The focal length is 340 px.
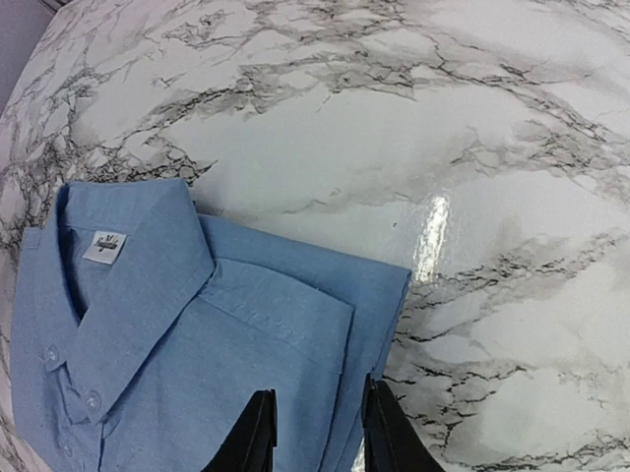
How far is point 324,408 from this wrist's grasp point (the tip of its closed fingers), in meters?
0.038

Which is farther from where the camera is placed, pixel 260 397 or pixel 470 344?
pixel 470 344

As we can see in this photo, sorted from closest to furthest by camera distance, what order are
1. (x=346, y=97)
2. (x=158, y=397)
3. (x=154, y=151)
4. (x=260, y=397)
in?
1. (x=260, y=397)
2. (x=158, y=397)
3. (x=346, y=97)
4. (x=154, y=151)

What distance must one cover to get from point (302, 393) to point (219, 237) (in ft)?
0.270

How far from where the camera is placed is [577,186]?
0.419ft

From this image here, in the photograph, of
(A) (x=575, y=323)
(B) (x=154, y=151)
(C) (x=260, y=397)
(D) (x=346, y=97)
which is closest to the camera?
(C) (x=260, y=397)

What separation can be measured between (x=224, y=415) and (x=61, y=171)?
0.268 m

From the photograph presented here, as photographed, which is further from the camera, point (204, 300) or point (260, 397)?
point (204, 300)

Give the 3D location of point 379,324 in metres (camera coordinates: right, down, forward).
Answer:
(0.029, 0.036, 0.132)

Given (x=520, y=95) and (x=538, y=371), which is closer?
(x=538, y=371)

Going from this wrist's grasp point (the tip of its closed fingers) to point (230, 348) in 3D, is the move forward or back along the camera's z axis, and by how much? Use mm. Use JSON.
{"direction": "forward", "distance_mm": 48}

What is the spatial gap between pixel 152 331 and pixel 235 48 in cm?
19.1

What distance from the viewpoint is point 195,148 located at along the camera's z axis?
20.3 cm

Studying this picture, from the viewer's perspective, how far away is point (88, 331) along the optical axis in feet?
0.503

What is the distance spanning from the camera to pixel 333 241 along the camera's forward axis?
0.532ft

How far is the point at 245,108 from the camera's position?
19.6 centimetres

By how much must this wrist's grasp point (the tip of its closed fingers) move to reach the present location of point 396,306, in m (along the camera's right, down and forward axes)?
(0.035, -0.022, 0.039)

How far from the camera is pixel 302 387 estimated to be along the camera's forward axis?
0.129 m

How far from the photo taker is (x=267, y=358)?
136mm

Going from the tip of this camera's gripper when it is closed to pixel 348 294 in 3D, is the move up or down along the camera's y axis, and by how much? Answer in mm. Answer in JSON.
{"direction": "up", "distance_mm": 27}

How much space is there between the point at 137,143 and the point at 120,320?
0.446 feet

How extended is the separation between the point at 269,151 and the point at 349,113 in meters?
0.049

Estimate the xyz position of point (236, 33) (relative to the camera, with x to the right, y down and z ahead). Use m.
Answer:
(-0.052, -0.147, 0.216)

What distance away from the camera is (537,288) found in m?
0.127

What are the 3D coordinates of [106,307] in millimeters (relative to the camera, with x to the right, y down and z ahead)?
(-105, 39, 154)

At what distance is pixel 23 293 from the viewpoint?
0.196 m

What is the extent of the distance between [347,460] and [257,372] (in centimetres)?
5.8
